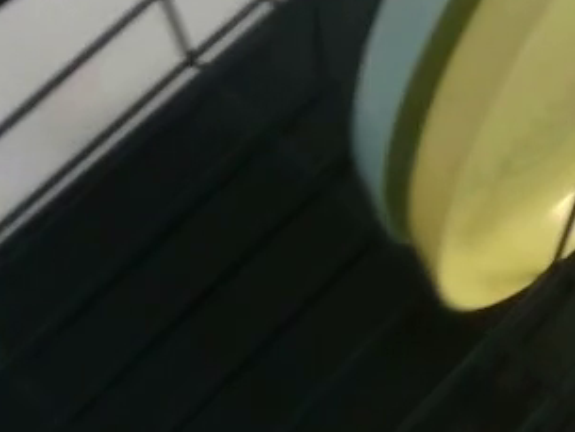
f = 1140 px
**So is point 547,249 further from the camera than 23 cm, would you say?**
Yes.

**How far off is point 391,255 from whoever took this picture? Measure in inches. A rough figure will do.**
Approximately 16 in.

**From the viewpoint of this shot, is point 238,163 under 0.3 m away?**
No.

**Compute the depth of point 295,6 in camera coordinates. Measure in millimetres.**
Approximately 464 mm.

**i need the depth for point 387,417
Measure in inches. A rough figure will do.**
Approximately 15 in.

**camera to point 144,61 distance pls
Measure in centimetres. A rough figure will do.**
Approximately 46 cm.

